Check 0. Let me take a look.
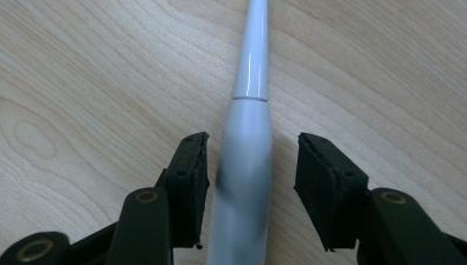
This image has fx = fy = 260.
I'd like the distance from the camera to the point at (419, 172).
Approx. 119 mm
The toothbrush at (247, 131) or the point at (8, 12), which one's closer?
The toothbrush at (247, 131)
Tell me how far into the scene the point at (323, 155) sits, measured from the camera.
Approx. 81 mm
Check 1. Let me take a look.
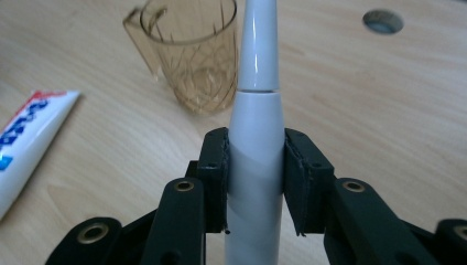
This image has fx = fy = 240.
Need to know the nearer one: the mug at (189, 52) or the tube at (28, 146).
The mug
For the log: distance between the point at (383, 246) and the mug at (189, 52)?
Approx. 161 mm
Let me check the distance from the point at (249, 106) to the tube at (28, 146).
Approx. 247 mm
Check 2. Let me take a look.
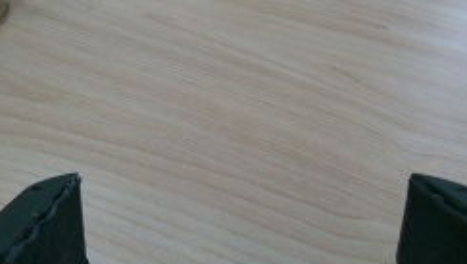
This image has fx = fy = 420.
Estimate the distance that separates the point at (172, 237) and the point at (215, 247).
Approx. 18 mm
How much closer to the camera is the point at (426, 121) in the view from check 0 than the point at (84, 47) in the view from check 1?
205 mm
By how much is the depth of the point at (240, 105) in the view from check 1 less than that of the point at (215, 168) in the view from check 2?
96 mm
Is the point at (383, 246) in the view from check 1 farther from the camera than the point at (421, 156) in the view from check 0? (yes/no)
No
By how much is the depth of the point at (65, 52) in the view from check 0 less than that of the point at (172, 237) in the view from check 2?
33 mm
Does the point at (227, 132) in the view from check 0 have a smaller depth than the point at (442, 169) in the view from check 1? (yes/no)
Yes
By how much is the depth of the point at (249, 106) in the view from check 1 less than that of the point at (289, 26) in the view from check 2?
182 mm
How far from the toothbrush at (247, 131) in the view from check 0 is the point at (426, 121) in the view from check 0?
Approx. 89 mm
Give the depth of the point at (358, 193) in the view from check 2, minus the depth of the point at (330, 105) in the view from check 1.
-67 mm
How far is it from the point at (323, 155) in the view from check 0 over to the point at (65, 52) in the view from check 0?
Approx. 129 mm
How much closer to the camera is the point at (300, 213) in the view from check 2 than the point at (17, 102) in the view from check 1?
113 mm
